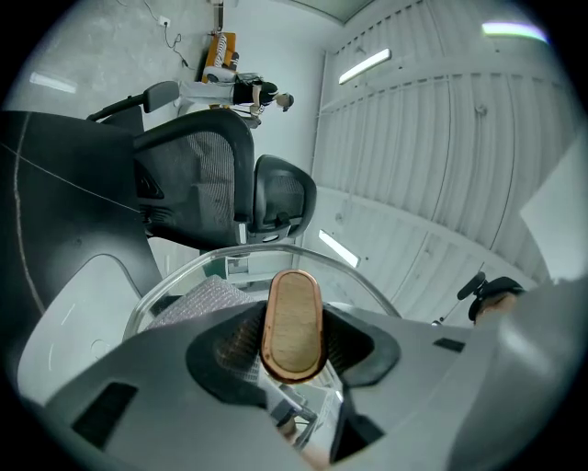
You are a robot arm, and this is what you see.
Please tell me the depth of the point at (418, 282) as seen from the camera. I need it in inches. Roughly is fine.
53 inches from the camera.
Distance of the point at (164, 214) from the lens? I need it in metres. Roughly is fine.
About 0.37 metres.
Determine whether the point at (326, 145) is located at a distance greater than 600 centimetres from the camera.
no
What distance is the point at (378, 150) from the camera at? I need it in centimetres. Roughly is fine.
Looks like 178 centimetres.
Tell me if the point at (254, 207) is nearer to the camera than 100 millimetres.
no
